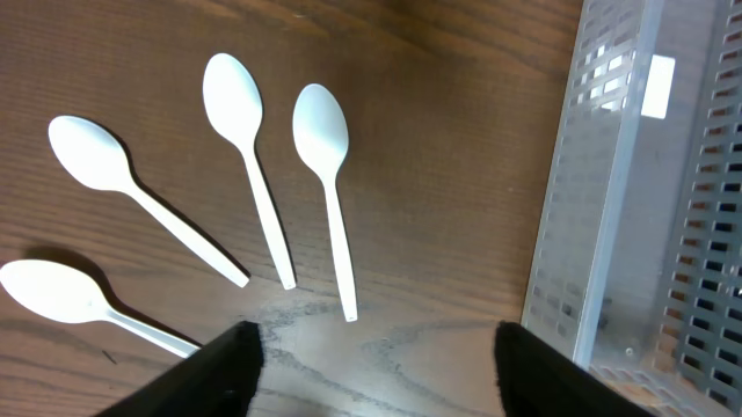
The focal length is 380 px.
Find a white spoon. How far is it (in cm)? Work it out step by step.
Position in the image: (320, 129)
Edges: (310, 84), (357, 315)
Apparent size = sqrt((357 - 310)^2 + (315 - 84)^2) = 236 px
Actual size ≈ 16.8 cm
Depth = focal length * actual size / apparent size = 380 * 16.8 / 236 = 27.1 cm
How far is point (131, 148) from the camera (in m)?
0.26
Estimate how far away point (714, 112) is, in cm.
27.7
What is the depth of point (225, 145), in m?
0.26
